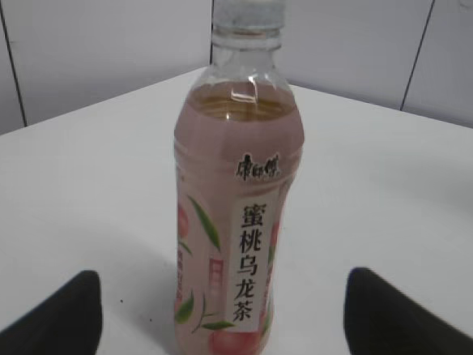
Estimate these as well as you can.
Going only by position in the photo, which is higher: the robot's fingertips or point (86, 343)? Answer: the robot's fingertips
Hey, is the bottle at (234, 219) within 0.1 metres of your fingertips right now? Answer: yes
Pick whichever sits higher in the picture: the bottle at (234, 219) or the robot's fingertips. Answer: the bottle at (234, 219)
